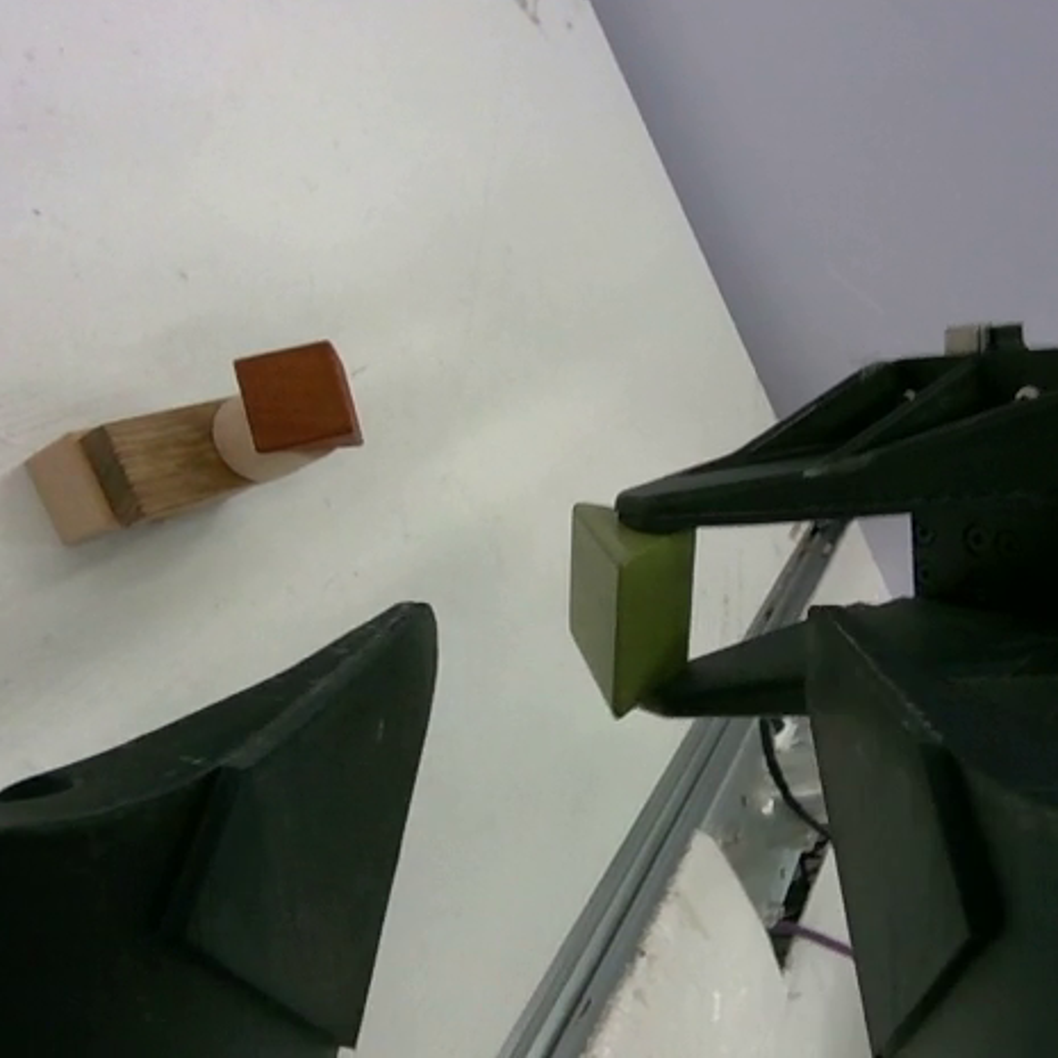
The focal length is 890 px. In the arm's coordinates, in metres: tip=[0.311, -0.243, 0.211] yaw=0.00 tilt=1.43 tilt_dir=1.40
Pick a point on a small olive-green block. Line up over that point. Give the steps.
Small olive-green block: at (629, 574)
Going straight down, the gripper lands at: (62, 816)
Gap right in the picture ≈ 0.012 m
Gap up in the picture ≈ 0.023 m
Picture right, in the arm's axes = (cos(yaw), sin(yaw)) = (cos(0.00), sin(0.00)) = (1.000, 0.000)
Picture up, in the arm's axes = (-sin(yaw), cos(yaw)) = (0.000, 1.000)
Move = gap right × picture right + gap up × picture up = 0.012 × (1.000, 0.000) + 0.023 × (0.000, 1.000) = (0.012, 0.023) m
Goal = tip + move = (0.311, -0.243) + (0.012, 0.023) = (0.323, -0.220) m
Length of the move = √(0.012² + 0.023²) = 0.026 m
Already lined up (within 0.02 m)? 0.026 ≥ 0.02, so no
